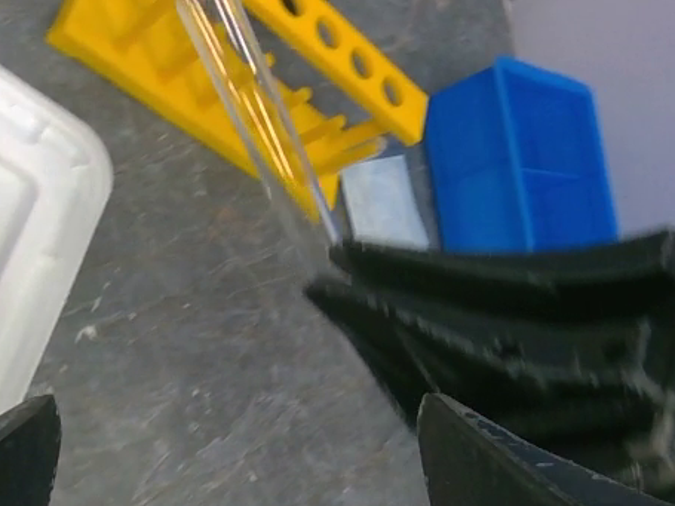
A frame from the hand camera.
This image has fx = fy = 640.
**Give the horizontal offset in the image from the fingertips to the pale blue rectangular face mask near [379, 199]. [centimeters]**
11.8cm to the right

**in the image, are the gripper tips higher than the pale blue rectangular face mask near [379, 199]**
No

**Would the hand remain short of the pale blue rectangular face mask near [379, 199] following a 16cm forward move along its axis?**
Yes

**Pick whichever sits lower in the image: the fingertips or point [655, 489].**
Point [655, 489]

